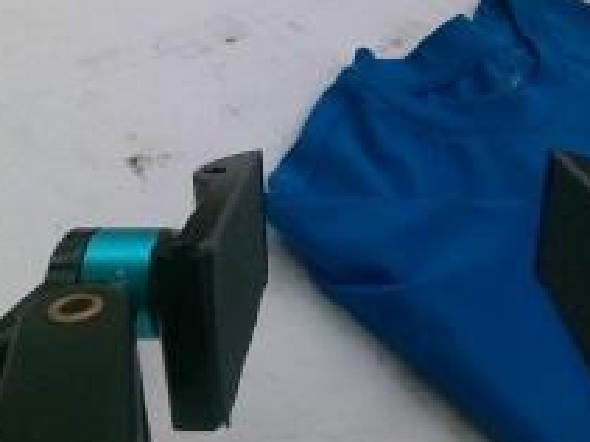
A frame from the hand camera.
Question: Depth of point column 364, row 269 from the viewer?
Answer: 6.6 inches.

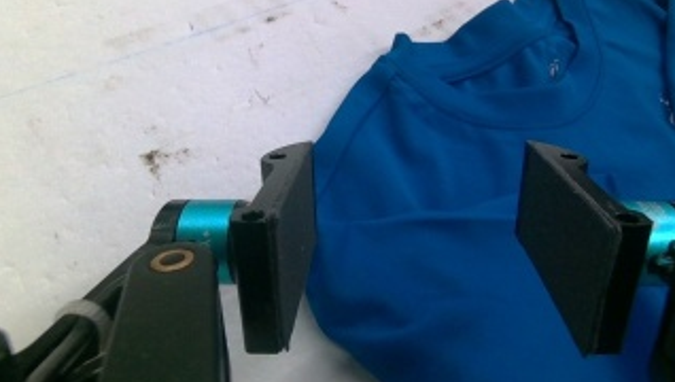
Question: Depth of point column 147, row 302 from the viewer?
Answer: 2.5 inches.

